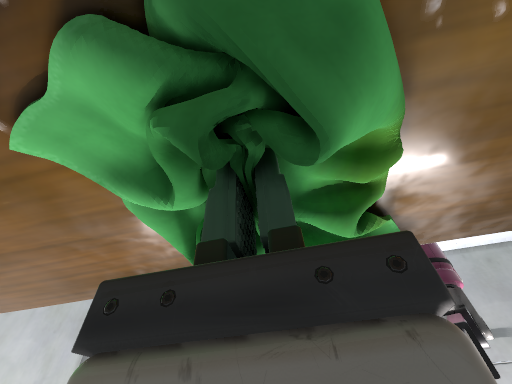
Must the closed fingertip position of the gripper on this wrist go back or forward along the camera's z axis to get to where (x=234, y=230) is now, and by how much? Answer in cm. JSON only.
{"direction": "back", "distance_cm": 4.6}

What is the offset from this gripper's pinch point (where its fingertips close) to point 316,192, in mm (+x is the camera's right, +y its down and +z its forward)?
(40, 8, 16)

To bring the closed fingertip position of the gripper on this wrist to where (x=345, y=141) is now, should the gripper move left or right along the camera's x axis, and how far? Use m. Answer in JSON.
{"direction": "right", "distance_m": 0.031}

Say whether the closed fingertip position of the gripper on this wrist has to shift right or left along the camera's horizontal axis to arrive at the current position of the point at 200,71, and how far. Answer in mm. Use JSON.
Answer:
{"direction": "left", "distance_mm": 17}

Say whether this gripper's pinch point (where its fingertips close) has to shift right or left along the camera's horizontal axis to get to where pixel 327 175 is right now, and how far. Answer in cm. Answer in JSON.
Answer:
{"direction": "right", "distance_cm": 4.1}

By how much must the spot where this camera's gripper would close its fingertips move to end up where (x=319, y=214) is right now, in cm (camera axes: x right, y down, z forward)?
(4.1, 2.2, 1.4)

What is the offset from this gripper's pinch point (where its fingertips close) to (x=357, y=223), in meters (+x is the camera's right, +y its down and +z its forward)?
(0.070, 0.029, 0.027)

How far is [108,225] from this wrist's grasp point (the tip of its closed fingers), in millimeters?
113

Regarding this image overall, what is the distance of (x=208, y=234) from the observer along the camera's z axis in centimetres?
8.6

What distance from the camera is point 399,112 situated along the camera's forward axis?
0.10m

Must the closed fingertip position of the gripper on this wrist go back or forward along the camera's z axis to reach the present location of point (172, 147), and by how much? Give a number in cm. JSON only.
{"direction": "back", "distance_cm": 3.3}

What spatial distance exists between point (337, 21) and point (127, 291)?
0.331 ft

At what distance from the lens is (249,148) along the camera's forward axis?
0.293 ft

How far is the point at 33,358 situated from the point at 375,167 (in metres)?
3.07

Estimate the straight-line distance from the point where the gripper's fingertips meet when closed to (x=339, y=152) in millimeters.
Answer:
48

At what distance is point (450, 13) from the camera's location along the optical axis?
8.7 centimetres

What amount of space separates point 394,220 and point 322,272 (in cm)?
14.9

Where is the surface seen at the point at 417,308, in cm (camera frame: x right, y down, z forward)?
(3.5, 2.5, 5.0)

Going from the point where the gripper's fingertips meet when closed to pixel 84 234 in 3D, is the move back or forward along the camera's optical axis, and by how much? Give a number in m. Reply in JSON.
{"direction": "forward", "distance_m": 0.040}

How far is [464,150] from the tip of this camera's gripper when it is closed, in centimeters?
12.2
